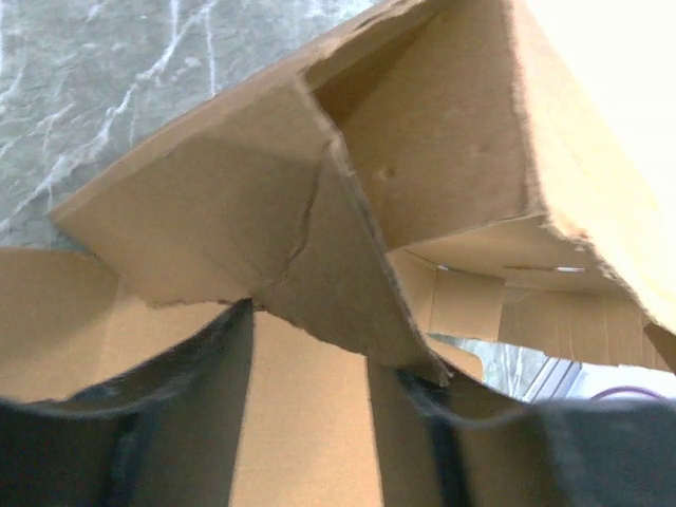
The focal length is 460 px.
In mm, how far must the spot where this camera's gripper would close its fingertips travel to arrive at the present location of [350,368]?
183

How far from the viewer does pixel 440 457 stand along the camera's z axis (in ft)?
0.215

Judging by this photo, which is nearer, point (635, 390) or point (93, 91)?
point (93, 91)

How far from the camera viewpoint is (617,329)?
1.087 ft

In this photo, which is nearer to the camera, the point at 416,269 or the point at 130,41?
the point at 130,41

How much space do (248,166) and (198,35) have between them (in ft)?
0.631

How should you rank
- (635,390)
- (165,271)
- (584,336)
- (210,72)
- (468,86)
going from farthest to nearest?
(635,390), (584,336), (210,72), (165,271), (468,86)

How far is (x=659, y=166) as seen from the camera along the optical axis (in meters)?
0.512

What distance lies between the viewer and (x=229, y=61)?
0.259 m

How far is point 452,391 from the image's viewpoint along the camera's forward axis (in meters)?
0.078

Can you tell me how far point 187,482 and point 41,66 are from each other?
189 mm

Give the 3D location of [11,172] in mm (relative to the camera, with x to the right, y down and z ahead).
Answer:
(-134, -33, 182)

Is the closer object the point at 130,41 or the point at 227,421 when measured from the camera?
the point at 227,421

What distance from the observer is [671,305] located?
19.0 centimetres

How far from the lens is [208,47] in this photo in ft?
0.819

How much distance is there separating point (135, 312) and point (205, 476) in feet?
0.443

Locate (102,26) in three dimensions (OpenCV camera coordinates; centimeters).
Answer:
(-11.0, -10.6, 21.0)

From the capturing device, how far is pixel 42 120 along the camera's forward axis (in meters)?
0.190

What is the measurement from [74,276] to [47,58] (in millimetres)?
95

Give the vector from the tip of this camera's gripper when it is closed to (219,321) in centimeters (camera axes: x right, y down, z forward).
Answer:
(-2.2, 0.0, -2.9)

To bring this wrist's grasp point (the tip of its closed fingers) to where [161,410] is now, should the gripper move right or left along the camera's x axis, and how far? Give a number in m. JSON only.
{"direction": "left", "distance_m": 0.020}

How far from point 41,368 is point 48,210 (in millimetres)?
66

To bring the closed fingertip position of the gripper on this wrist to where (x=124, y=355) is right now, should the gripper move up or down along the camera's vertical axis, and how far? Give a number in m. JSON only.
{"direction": "down", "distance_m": 0.029}

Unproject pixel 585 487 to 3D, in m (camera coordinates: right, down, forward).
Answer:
(0.020, 0.018, 0.036)

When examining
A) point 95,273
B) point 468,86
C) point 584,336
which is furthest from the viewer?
point 584,336

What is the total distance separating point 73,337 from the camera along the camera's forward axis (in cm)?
19.6
